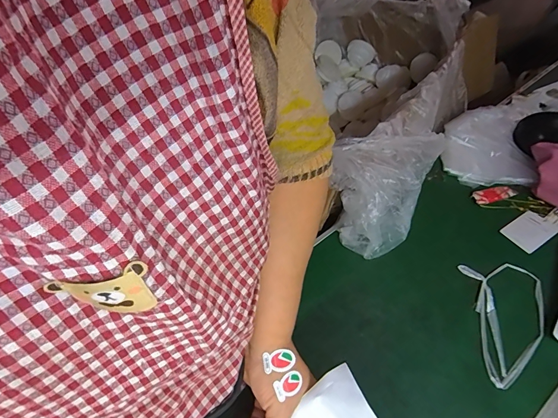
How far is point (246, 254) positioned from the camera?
0.254 meters

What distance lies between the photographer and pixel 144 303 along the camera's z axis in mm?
175

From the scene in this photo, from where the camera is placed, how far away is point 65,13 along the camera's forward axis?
14.4cm

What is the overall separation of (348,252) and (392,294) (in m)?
0.088

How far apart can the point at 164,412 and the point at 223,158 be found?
0.213 metres

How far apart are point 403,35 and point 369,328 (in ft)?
2.825

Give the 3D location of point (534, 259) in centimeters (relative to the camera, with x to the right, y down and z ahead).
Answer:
(36.8, 7.3, 48.6)

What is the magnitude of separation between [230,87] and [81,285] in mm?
124

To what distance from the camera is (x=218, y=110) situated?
7.47 inches

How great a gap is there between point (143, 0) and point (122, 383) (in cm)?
22.2

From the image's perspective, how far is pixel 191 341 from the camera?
0.759 ft

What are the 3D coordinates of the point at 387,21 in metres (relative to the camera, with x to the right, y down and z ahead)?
(0.308, -0.536, 0.963)

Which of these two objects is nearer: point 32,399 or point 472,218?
point 32,399

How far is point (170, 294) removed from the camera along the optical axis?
0.185m

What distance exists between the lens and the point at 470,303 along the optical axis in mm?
456

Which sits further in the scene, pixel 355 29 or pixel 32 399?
pixel 355 29

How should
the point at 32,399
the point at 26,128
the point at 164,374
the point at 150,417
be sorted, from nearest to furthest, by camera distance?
the point at 26,128 → the point at 32,399 → the point at 164,374 → the point at 150,417

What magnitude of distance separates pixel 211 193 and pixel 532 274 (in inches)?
19.16

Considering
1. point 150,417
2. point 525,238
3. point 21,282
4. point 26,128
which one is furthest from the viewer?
point 525,238

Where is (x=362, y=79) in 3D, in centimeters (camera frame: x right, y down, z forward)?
(26.5, -41.0, 106.9)

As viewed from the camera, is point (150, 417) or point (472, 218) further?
point (472, 218)

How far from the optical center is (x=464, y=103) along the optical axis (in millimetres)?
758

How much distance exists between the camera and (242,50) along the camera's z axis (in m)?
0.182
